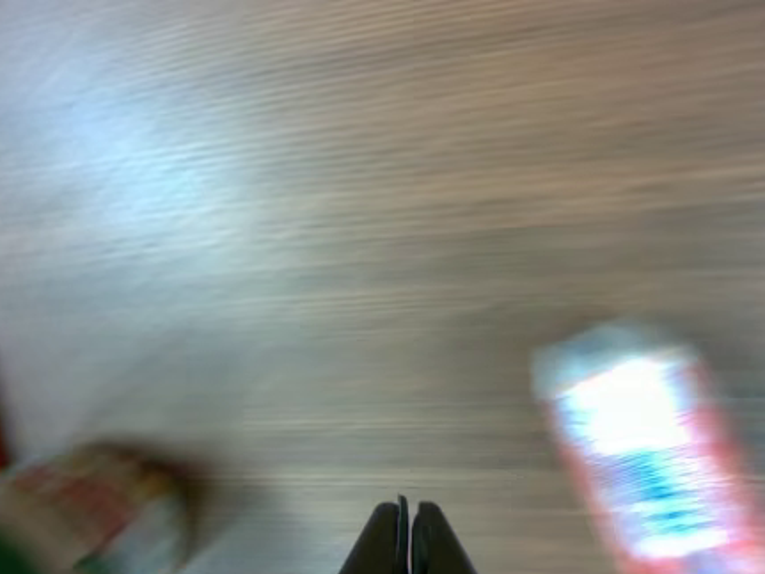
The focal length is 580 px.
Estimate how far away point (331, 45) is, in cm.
18.1
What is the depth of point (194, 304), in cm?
20.3
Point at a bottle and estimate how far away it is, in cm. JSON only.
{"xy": [623, 390], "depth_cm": 12.5}
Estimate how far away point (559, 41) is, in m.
0.17
